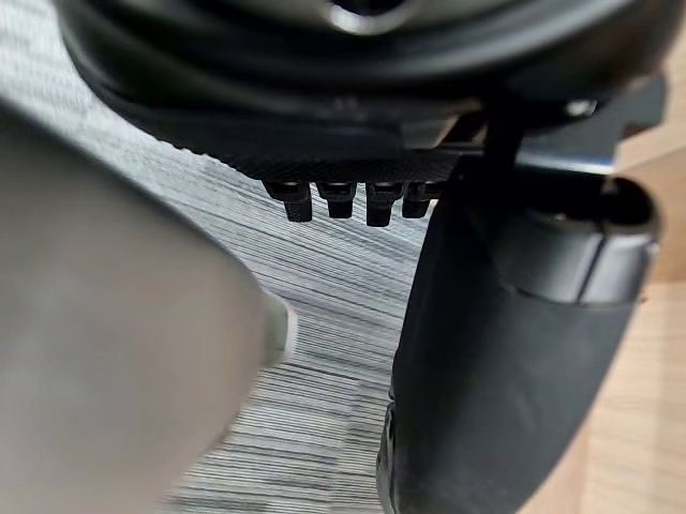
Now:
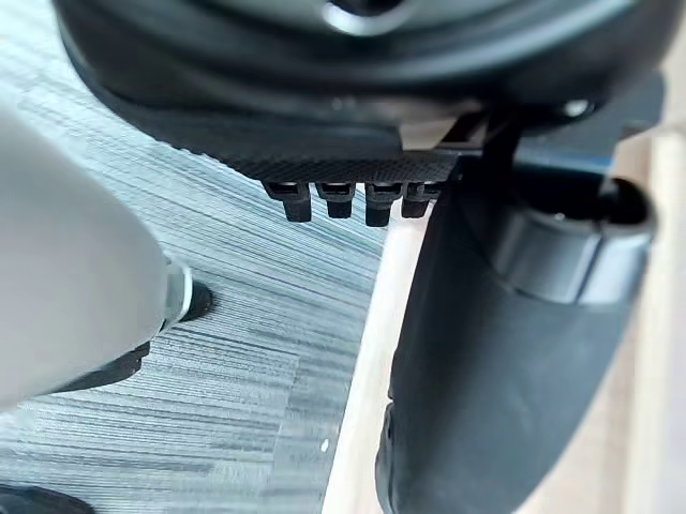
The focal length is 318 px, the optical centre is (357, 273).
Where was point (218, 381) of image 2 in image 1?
[274, 409]
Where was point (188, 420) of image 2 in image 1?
[243, 452]
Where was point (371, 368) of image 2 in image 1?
hidden
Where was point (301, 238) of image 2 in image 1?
[358, 250]
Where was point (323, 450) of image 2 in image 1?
hidden
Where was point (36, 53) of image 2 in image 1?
hidden
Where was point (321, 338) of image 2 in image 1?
[381, 361]
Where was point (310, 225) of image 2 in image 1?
[367, 236]
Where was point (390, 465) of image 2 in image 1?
on the gripper
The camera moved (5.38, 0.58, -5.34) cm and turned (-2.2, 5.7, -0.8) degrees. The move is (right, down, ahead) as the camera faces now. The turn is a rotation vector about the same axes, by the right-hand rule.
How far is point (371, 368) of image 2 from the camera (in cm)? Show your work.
In image 1: hidden, so can't triangulate
Depth ≈ 61.8 cm
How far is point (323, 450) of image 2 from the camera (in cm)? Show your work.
In image 1: hidden, so can't triangulate
Depth ≈ 60.6 cm
